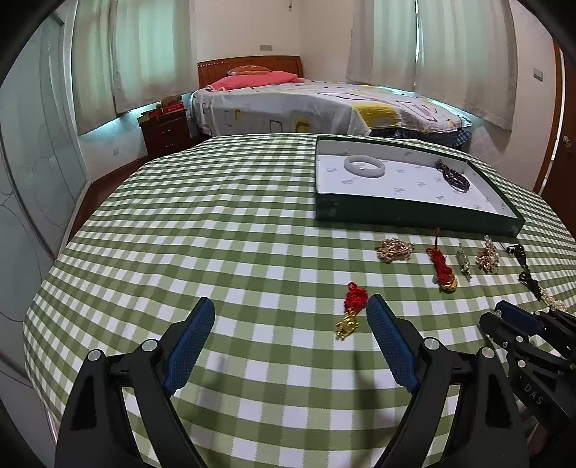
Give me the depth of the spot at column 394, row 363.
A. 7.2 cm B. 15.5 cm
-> A. 7.2 cm
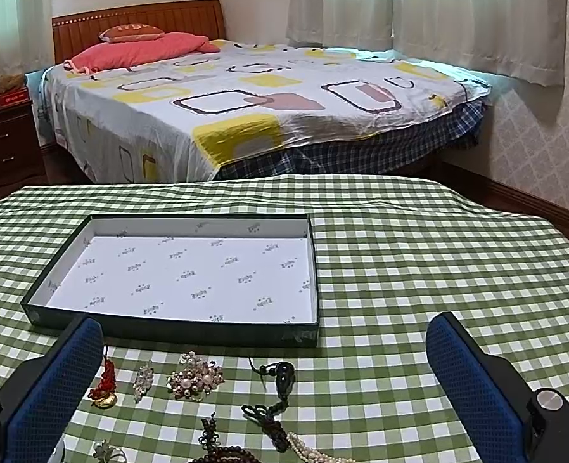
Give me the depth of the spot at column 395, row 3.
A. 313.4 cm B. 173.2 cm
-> B. 173.2 cm
